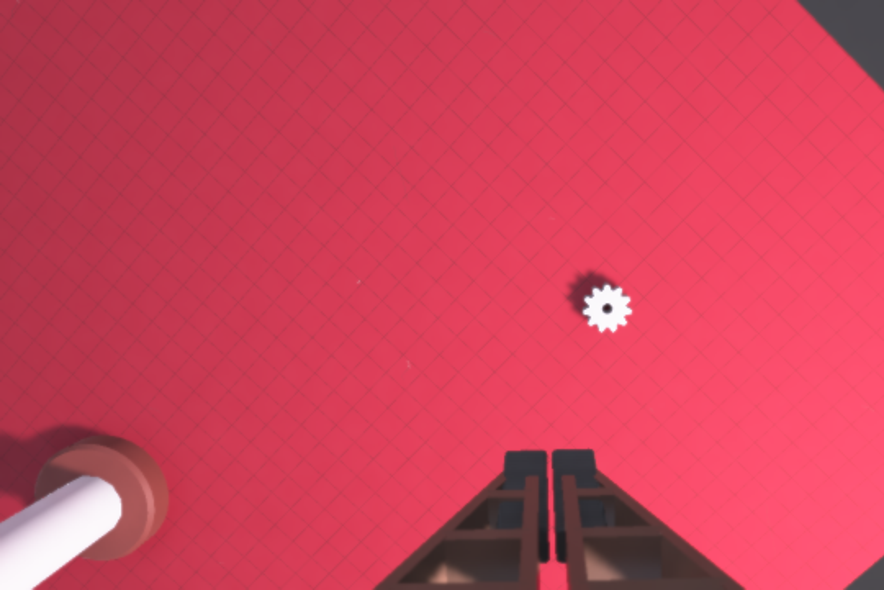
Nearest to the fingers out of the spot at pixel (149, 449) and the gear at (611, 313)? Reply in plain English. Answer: Of the two candidates, the spot at pixel (149, 449) and the gear at (611, 313), the one nearest the TCP is the gear at (611, 313).
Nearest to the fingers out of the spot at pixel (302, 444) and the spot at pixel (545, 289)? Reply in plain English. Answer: Of the two candidates, the spot at pixel (302, 444) and the spot at pixel (545, 289), the one nearest the TCP is the spot at pixel (545, 289).
